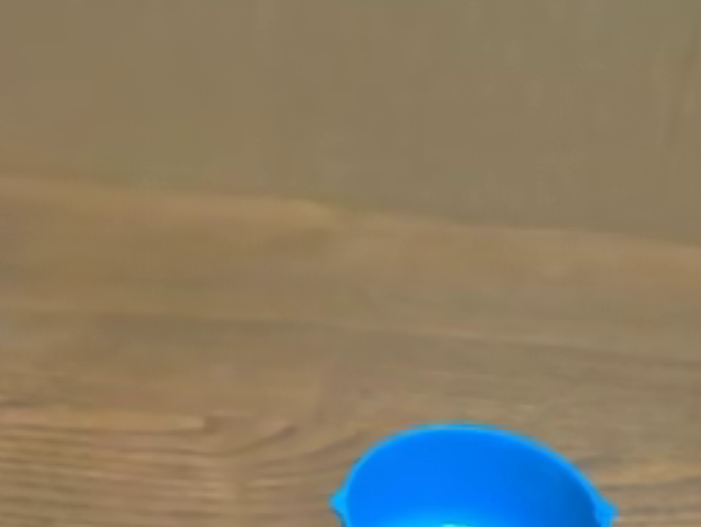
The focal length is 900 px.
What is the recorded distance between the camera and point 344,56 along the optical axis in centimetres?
58.5

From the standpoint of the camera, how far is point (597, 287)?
53.9 centimetres

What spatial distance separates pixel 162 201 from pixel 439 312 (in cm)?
21.3

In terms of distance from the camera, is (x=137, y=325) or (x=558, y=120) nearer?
(x=137, y=325)

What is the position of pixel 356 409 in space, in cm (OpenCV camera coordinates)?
(0.3, 6.7, 41.3)

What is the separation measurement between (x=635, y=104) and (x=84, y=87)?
1.169 feet

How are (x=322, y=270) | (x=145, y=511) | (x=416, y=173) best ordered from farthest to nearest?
(x=416, y=173), (x=322, y=270), (x=145, y=511)

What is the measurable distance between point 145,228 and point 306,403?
20.6 centimetres

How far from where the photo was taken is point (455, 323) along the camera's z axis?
0.488m

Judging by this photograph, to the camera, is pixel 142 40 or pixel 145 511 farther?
pixel 142 40

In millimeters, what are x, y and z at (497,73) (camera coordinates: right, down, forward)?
(95, -121, 580)

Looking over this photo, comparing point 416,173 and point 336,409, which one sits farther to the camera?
point 416,173

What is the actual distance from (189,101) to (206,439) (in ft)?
0.939

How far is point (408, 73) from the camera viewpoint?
0.586 m

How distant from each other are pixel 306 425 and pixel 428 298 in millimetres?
138

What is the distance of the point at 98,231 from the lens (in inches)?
22.15

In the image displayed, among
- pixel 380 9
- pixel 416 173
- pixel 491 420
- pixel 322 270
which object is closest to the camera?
pixel 491 420

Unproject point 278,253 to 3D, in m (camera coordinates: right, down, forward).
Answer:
(-0.042, -0.005, 0.551)

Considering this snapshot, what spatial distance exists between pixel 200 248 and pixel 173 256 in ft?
0.066

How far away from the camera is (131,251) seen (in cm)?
54.2

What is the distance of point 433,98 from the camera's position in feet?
1.940

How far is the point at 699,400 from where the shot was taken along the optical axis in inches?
17.02

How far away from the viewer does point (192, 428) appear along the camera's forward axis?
0.395 m
